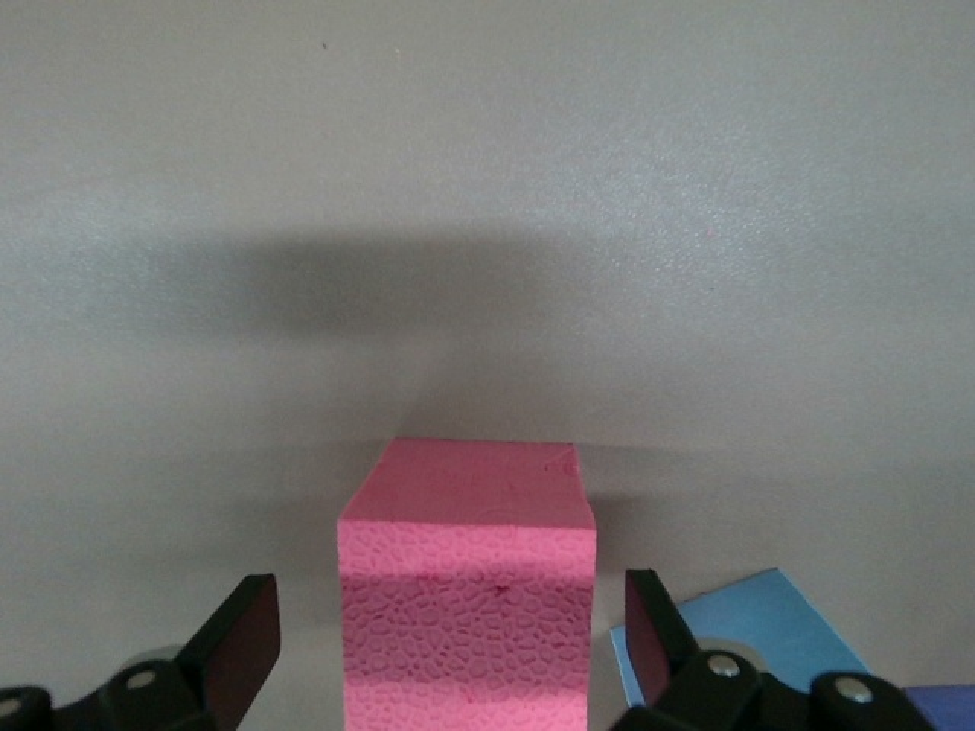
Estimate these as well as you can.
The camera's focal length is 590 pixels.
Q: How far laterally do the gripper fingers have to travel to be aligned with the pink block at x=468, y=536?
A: 0.5 cm right
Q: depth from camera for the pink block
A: 13.2 cm
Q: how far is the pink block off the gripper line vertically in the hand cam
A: 2.6 cm up
